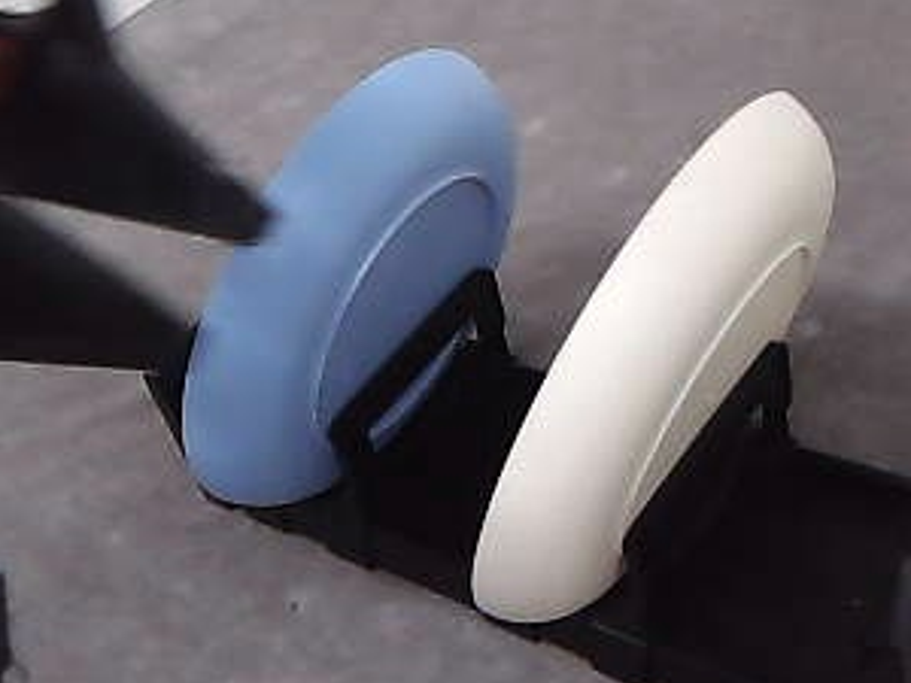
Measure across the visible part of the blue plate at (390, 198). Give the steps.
Actual size ≈ 18.4 cm
Opposite edges: (197, 475), (487, 82)
Size in pixels = √((487 − 197)² + (475 − 82)²) = 488 px
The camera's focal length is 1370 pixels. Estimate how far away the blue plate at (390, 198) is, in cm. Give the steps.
Depth = focal length × actual size ÷ size in pixels = 1370 × 18.4 ÷ 488 = 51.7 cm
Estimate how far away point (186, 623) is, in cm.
56.2
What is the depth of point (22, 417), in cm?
70.2
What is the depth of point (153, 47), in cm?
102.2
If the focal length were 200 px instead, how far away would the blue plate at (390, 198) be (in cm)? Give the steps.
Depth = focal length × actual size ÷ size in pixels = 200 × 18.4 ÷ 488 = 7.5 cm
